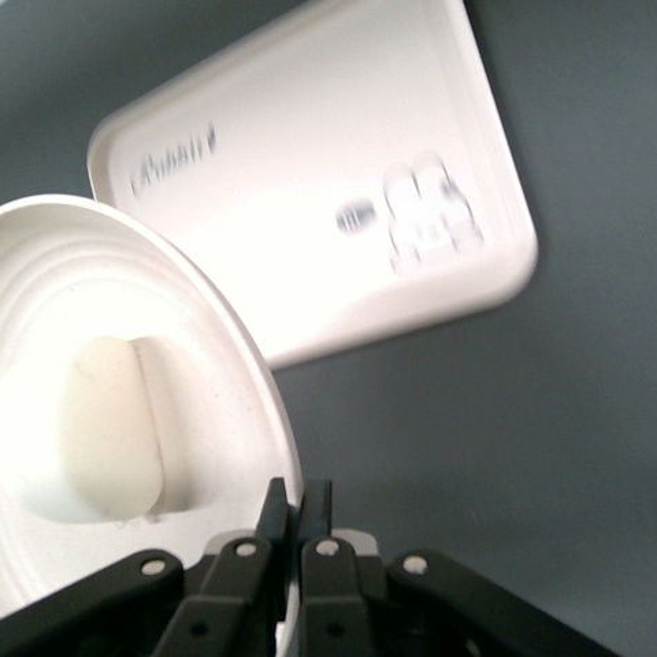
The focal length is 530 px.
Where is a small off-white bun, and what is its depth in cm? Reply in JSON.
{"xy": [75, 457], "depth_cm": 14.9}
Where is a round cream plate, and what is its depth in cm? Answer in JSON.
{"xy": [51, 273], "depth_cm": 18.7}
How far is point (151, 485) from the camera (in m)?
0.172
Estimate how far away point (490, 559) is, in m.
0.326
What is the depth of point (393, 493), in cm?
34.8
